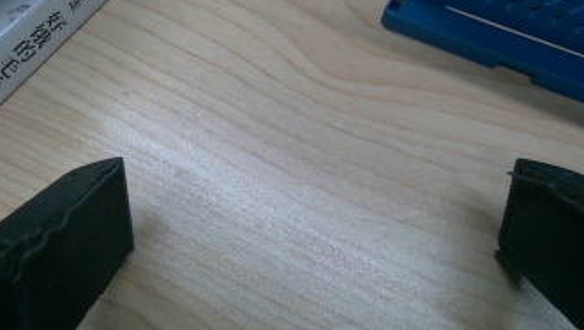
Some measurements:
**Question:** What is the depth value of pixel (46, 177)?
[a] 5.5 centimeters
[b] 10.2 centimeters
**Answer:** b

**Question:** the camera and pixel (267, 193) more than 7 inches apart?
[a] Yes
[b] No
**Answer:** b

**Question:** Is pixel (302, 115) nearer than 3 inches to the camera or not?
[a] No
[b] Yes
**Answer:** a

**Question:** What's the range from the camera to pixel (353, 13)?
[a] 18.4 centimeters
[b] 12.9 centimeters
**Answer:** b

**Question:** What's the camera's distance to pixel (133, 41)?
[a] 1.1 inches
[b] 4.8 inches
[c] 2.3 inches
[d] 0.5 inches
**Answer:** b

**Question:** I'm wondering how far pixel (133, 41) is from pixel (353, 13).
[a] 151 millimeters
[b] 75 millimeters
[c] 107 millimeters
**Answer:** b

